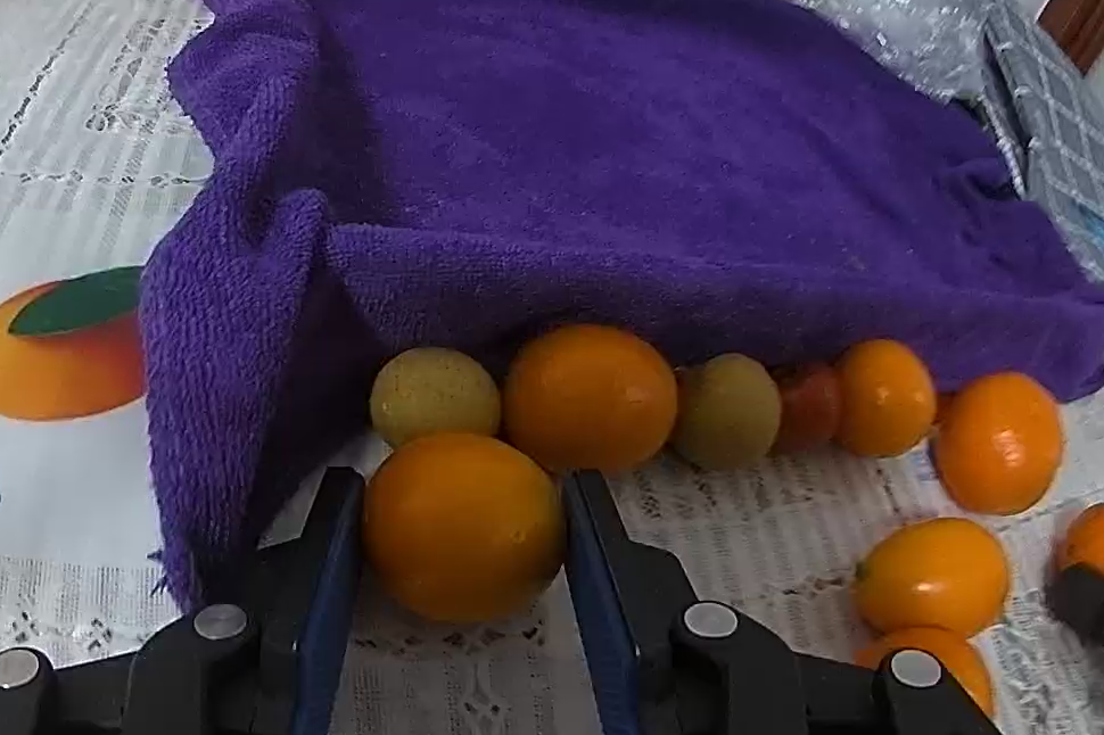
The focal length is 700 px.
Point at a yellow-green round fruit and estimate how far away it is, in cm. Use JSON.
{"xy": [431, 391], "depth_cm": 12.9}
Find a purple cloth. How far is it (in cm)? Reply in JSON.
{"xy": [470, 134], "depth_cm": 21.1}
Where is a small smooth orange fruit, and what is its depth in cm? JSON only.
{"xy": [463, 519], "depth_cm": 10.2}
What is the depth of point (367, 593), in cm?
11.9
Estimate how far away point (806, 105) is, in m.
0.29
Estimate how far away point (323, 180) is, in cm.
14.8
